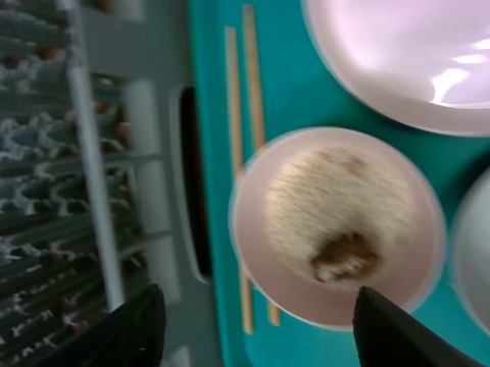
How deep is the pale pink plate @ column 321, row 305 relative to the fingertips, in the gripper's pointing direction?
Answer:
Around 89 mm forward.
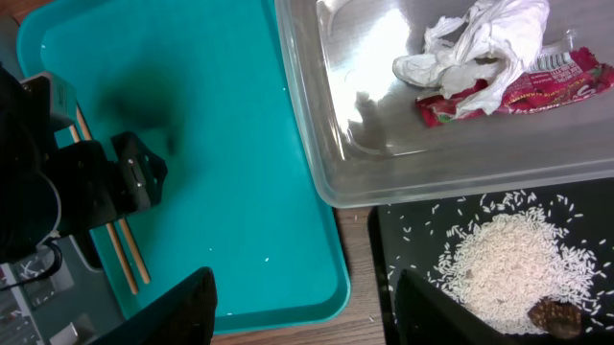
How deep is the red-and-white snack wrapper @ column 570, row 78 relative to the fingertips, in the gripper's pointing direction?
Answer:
Around 174 mm forward.
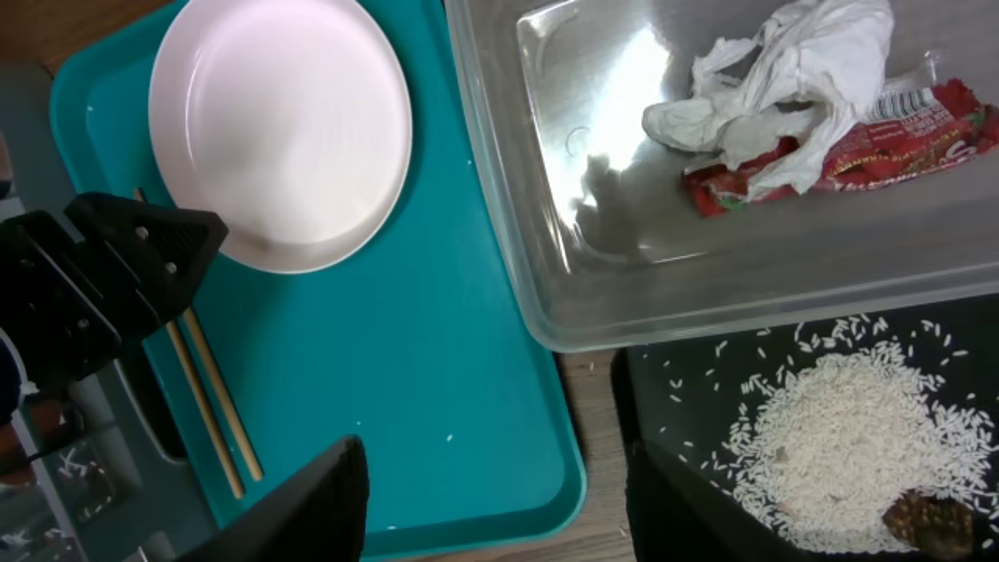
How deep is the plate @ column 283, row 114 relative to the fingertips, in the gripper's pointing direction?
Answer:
Around 273 mm forward.
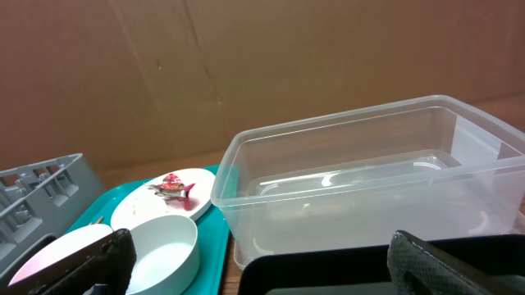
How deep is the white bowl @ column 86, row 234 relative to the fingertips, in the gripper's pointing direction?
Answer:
Around 220 mm forward.
